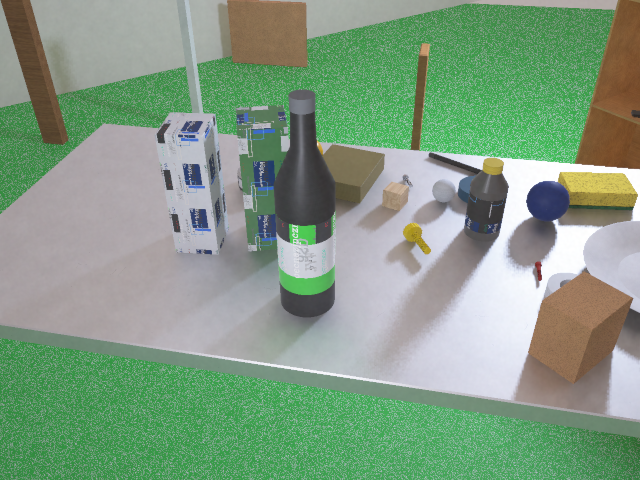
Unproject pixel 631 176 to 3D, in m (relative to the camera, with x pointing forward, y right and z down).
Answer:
(1.121, 0.572, -0.117)

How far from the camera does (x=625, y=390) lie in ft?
2.357

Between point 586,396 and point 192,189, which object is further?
point 192,189

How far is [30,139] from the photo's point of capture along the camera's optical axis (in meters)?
3.076

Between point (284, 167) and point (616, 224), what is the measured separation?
1.834 ft

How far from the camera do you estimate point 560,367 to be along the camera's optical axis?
73.2 centimetres

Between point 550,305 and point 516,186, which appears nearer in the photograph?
point 550,305

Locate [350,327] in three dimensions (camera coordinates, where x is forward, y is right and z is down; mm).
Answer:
(808, 40, 116)

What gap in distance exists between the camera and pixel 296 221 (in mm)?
735

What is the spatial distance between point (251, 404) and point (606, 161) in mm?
1403

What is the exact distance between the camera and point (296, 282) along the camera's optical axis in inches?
31.16

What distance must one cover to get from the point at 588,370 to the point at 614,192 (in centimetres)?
40.0

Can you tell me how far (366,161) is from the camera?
3.636 ft

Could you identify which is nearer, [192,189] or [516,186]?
[192,189]

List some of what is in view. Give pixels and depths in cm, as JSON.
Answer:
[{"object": "bolt", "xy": [415, 236], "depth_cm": 94.3}, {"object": "box", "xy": [193, 181], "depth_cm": 86.6}]

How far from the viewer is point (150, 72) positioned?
12.435 feet

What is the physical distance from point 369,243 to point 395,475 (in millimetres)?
825

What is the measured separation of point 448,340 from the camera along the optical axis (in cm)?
78.7
